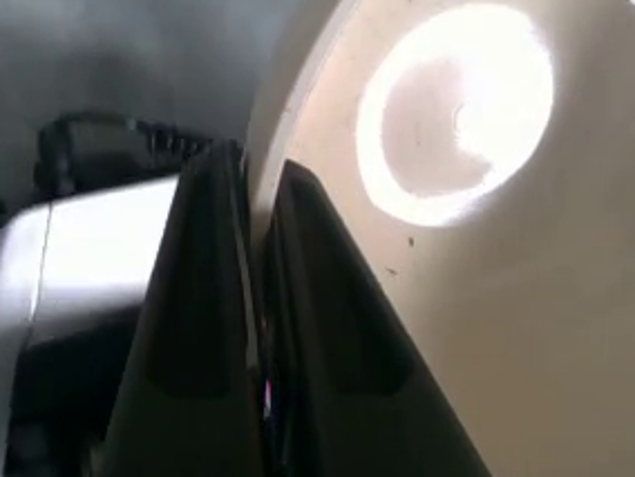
Input: Find out if pixel (229, 12) is farther than 30 cm from the camera
Return a boolean.
Output: True
Input: Seen from the camera, which is farther off, pixel (253, 7) or pixel (59, 200)?
Output: My answer is pixel (253, 7).
Input: How far do you reckon pixel (59, 200) is from pixel (229, 12)? I need it in centimetres.
Output: Around 36.2 cm, point to point.
Input: Say which is more distant from the camera: pixel (135, 108) or pixel (25, 249).
Output: Looks like pixel (135, 108).
Input: does pixel (249, 48) sit further than 50 cm away from the lens
Return a boolean.
Output: True
Input: How far into the scene is pixel (65, 72), counting from the camera? I need it in centimetres.
Output: Depth: 67.2 cm.
